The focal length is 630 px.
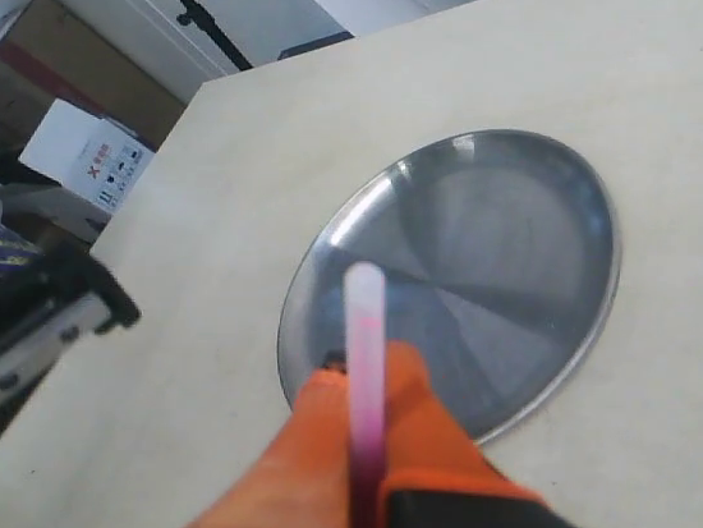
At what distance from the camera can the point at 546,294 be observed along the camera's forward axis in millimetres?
387

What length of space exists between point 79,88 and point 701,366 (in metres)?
2.250

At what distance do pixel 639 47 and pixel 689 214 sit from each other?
16.5cm

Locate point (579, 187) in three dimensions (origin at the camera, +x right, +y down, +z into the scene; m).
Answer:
(0.148, -0.050, 0.408)

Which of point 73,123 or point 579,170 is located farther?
point 73,123

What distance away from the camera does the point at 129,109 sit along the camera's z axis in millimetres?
2274

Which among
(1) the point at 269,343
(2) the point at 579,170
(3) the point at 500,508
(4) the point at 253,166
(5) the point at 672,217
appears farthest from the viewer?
(4) the point at 253,166

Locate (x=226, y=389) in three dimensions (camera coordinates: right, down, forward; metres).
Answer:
(-0.105, 0.105, 0.539)

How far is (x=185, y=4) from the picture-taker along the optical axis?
1.109 meters

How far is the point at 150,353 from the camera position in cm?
64.7

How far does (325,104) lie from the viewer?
0.703m

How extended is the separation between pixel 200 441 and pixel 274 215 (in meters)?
0.233

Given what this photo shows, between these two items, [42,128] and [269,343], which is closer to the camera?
[269,343]

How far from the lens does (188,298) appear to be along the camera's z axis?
658mm

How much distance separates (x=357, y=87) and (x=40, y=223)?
7.778ft

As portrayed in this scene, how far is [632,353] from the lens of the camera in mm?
338

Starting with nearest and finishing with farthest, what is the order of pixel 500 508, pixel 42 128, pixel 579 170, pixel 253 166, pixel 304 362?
pixel 500 508 → pixel 579 170 → pixel 304 362 → pixel 253 166 → pixel 42 128

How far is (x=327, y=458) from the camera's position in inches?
3.18

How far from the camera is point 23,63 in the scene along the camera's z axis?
2.059 metres

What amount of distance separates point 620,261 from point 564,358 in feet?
0.233

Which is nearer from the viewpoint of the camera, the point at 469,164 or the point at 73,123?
the point at 469,164

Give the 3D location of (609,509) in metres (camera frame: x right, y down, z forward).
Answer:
(0.121, 0.115, 0.305)

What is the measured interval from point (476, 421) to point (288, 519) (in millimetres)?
309
